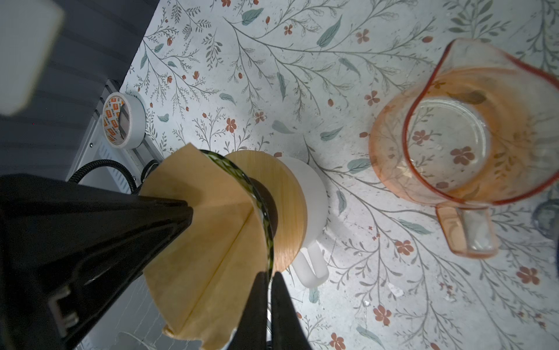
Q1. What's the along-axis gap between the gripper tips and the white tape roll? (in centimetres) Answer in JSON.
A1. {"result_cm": 27.0}

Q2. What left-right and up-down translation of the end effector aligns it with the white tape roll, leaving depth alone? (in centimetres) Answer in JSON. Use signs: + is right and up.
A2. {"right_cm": -23.2, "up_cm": 0.3}

